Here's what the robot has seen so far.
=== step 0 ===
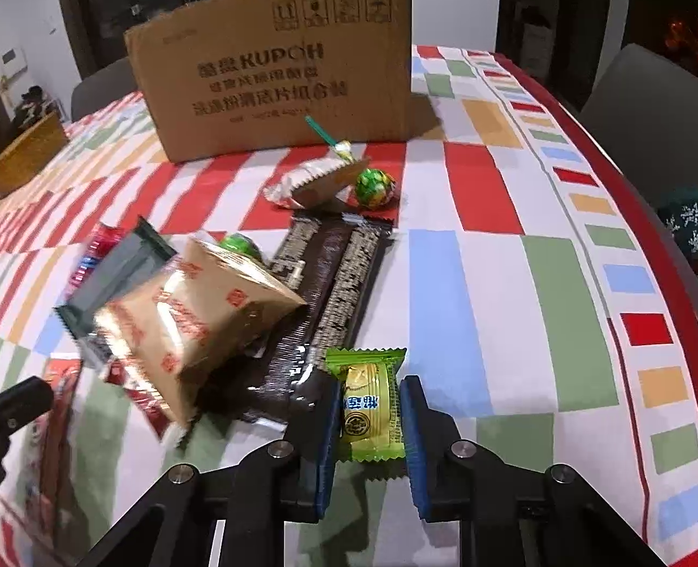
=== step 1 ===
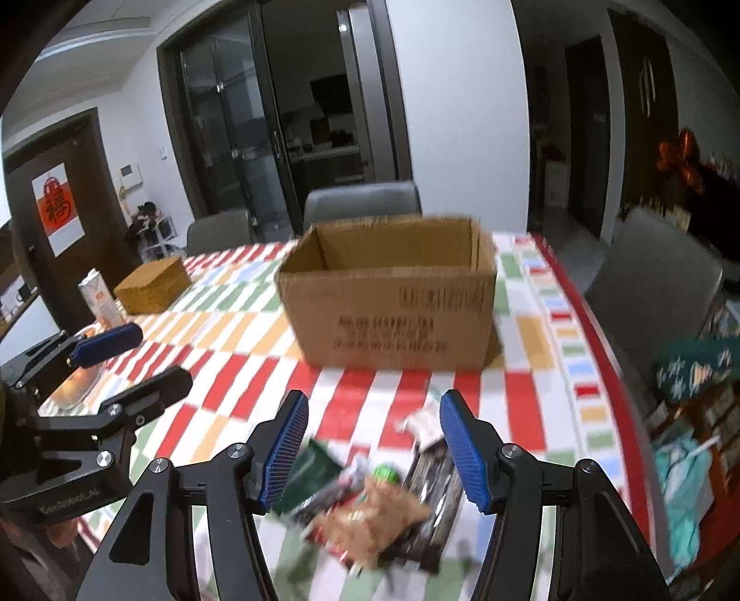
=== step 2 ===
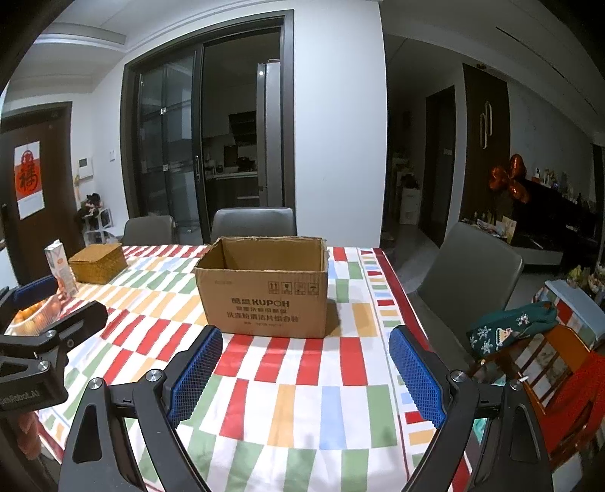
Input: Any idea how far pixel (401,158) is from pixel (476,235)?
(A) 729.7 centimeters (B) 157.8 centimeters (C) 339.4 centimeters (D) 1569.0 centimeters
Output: (C) 339.4 centimeters
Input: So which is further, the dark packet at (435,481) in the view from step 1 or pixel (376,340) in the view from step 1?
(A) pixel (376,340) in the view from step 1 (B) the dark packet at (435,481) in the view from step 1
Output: (A) pixel (376,340) in the view from step 1
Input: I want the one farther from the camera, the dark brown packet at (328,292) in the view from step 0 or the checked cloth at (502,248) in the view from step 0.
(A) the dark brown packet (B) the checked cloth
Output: (B) the checked cloth
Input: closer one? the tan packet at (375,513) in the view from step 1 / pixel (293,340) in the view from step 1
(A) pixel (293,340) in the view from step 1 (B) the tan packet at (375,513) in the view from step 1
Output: (B) the tan packet at (375,513) in the view from step 1
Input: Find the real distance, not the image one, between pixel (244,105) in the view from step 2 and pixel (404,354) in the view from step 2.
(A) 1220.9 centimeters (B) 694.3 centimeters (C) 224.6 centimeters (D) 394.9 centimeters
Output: (D) 394.9 centimeters
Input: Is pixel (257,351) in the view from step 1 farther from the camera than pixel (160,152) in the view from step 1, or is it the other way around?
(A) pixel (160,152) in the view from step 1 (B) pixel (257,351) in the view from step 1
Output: (A) pixel (160,152) in the view from step 1
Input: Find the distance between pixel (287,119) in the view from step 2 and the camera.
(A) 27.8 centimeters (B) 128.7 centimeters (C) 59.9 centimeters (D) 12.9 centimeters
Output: (B) 128.7 centimeters
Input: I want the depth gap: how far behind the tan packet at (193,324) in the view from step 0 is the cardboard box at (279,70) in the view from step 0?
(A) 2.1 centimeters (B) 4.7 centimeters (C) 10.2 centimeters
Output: (C) 10.2 centimeters
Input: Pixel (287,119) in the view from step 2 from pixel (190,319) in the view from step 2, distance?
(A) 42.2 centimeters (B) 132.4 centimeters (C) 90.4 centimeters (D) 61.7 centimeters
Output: (B) 132.4 centimeters
